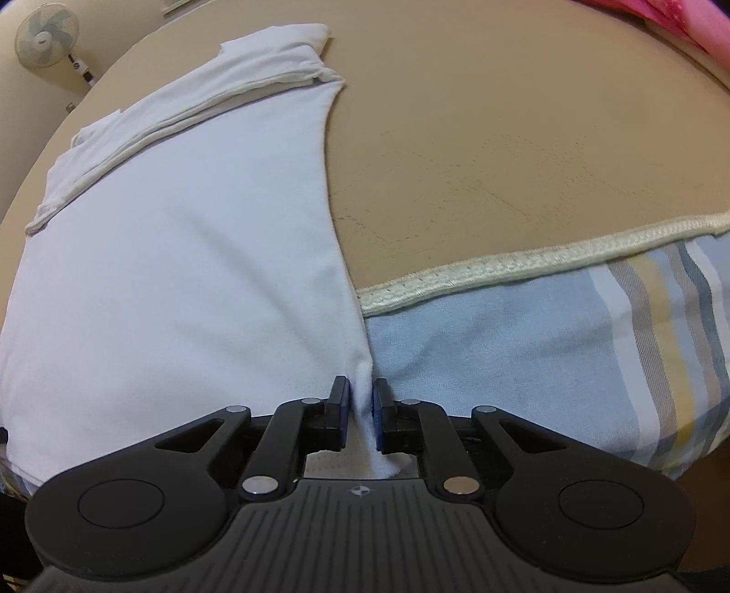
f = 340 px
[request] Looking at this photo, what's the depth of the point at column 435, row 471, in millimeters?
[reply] 63 millimeters
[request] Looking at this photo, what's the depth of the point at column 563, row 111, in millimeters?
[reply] 224 millimeters
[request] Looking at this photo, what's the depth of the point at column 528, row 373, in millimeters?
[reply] 148 millimeters
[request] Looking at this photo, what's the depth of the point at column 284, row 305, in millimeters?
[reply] 174 millimeters
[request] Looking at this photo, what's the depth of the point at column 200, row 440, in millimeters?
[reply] 77 millimeters
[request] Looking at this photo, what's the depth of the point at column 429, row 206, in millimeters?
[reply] 198 millimeters
